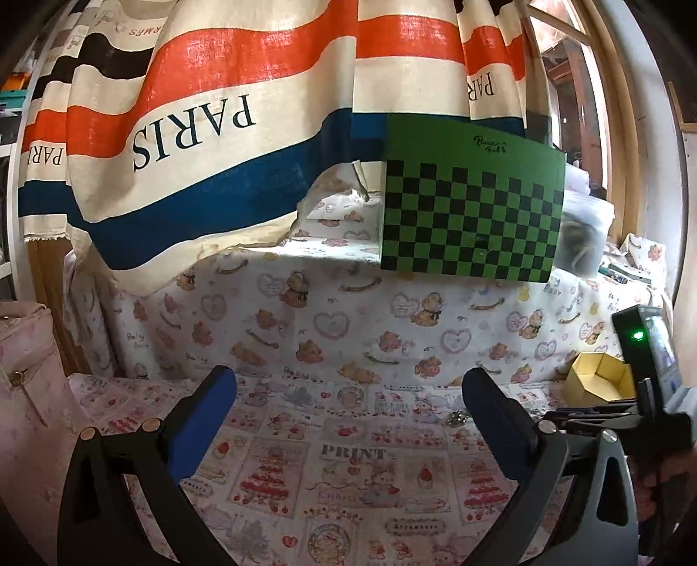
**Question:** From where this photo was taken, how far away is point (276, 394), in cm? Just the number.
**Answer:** 25.9

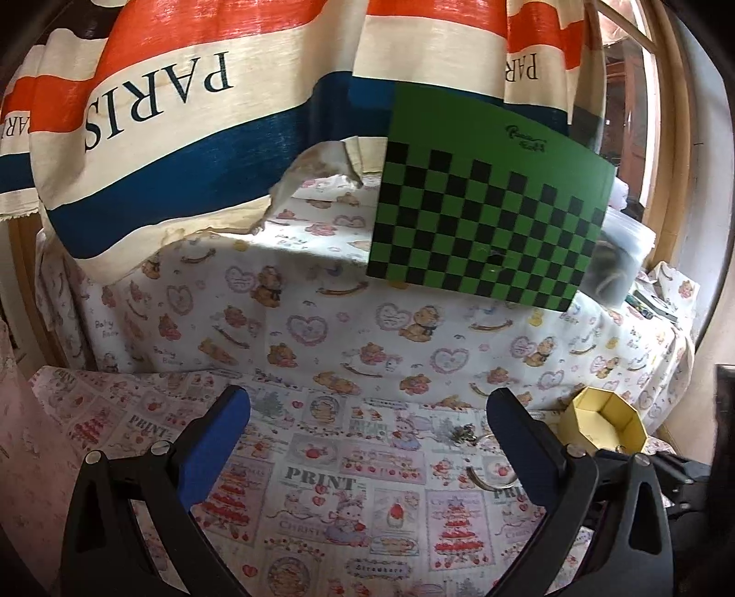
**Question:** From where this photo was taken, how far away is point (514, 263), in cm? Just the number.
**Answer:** 17.5

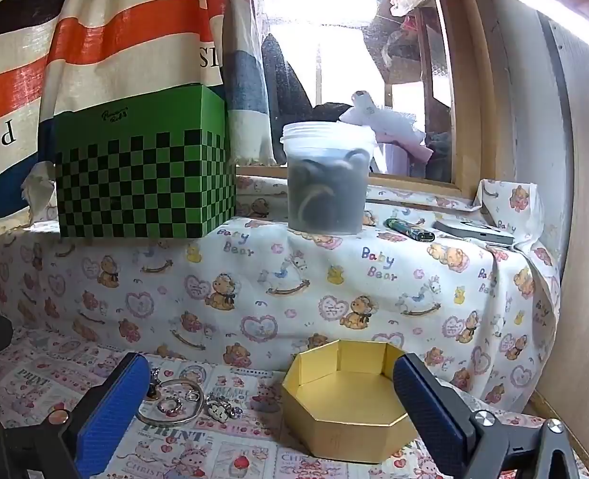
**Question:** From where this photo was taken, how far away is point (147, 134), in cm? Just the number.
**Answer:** 21.2

